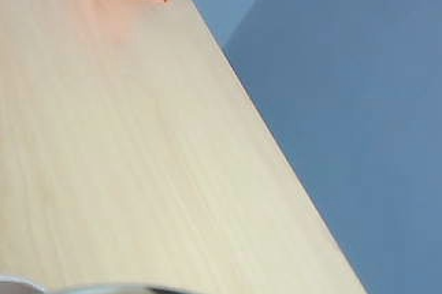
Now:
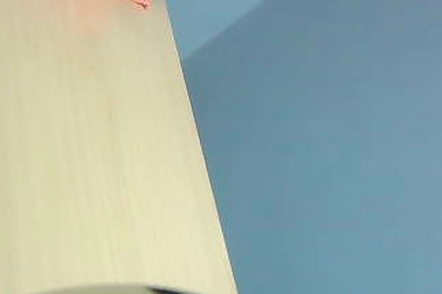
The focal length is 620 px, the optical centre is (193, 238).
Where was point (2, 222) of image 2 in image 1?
[82, 246]
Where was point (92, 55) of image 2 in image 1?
[126, 63]
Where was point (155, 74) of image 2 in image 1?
[193, 61]
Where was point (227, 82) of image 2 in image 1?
[278, 46]
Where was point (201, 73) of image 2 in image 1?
[250, 46]
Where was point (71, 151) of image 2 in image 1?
[131, 160]
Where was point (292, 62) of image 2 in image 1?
[336, 2]
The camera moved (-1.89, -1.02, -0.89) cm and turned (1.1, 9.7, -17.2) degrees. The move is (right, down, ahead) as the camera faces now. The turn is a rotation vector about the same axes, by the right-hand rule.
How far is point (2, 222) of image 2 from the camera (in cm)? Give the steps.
Match in image 1: (82, 246)
Lens distortion: small
With the camera's turn undone = (82, 246) rotated by (-1.1, -9.7, 17.2) degrees = (-28, 208)
Shift in x = -28 - 2 = -30 px
Pixels from centre = -28 - 193 = -221 px
Depth = (focal length × move right - pixels from centre × move ahead) / shift = (620 × (-1.89) - (-221) × (-0.89)) / (-30) = (-1171.8 - 196.69) / (-30) = -1368.49 / (-30) = 45.6 cm
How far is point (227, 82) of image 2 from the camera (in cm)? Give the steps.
Match in image 1: (278, 46)
Lens distortion: small
With the camera's turn undone = (278, 46) rotated by (-1.1, -9.7, 17.2) degrees = (224, 79)
Shift in x = 224 - 227 = -3 px, too small to triangulate
Depth ≈ 247.6 cm
